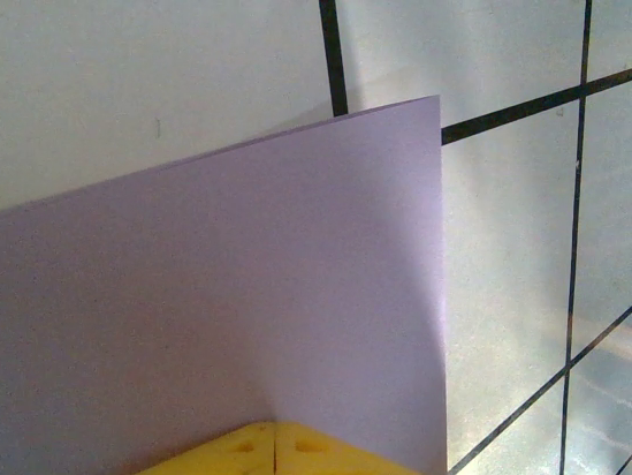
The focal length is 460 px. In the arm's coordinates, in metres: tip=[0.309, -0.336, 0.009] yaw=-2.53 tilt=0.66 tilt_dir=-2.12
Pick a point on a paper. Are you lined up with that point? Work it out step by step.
Paper: at (91, 331)
Going straight down, the gripper lands at: (266, 444)
Error right in the picture ~ -0.033 m
Error up in the picture ~ 0.032 m
Picture right, in the arm's axes = (cos(yaw), sin(yaw)) = (cos(-2.53), sin(-2.53)) = (-0.819, -0.574)
Picture up, in the arm's axes = (-sin(yaw), cos(yaw)) = (0.574, -0.819)
Move = error right * picture right + error up * picture up = -0.033 * (-0.819, -0.574) + 0.032 * (0.574, -0.819) = (0.045, -0.007) m
Goal = tip + move = (0.309, -0.336) + (0.045, -0.007) = (0.354, -0.343) m
Length of the move = sqrt(0.045**2 + (-0.007)**2) = 0.046 m
Lined up (within 0.02 m)? 0.046 >= 0.02, so no
